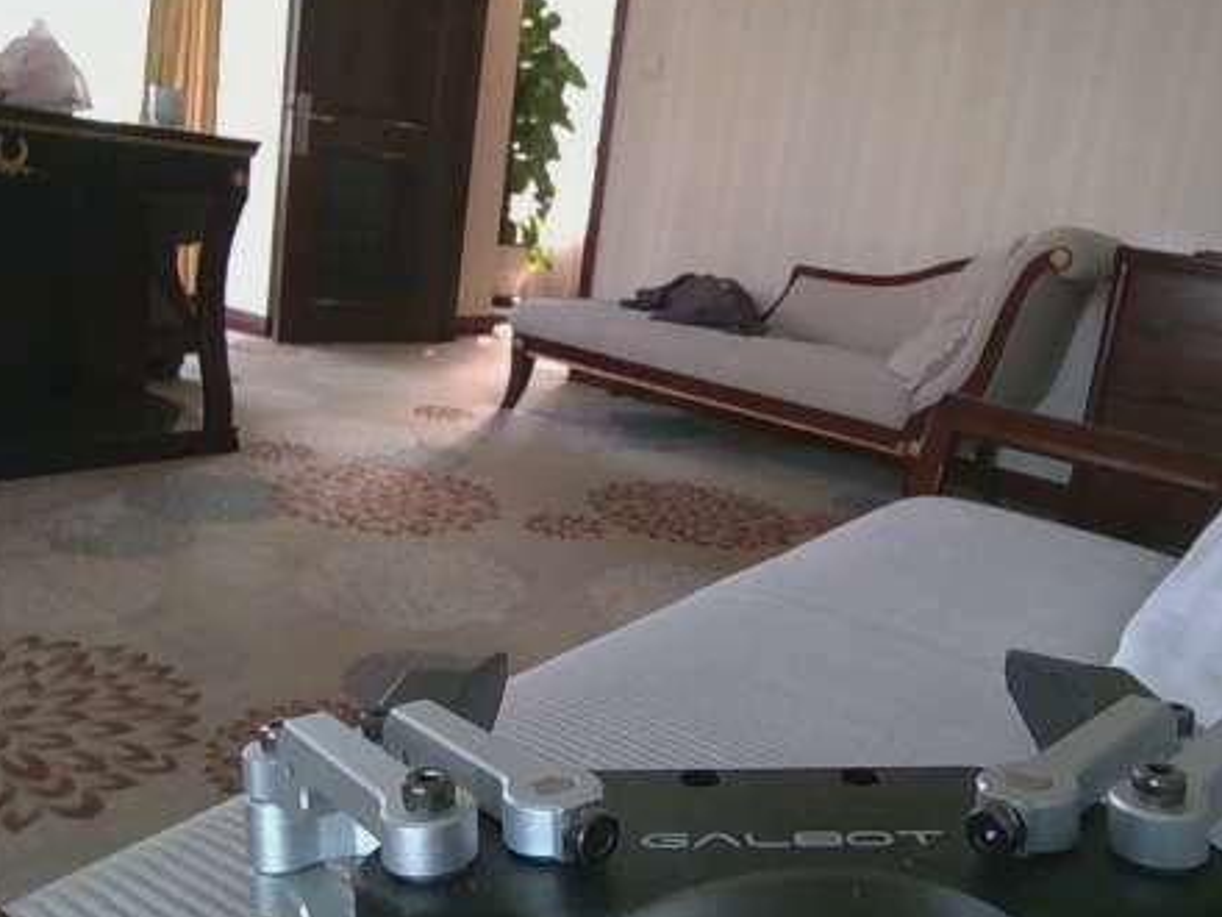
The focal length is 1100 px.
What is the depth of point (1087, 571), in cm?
139.7
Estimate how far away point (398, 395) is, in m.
3.83
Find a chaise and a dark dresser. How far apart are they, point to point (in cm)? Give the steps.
Chaise: at (856, 354), depth ≈ 357.0 cm
Dark dresser: at (6, 326), depth ≈ 265.9 cm
Offset across the image ≈ 220.3 cm
Depth offset = 357.0 − 265.9 = 91.1 cm
Total distance = √(offset across the image² + depth offset²) = √(220.3² + 91.1²) = 238.4 cm
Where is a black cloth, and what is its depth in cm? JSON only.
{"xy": [698, 298], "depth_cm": 388.3}
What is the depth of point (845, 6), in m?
3.88
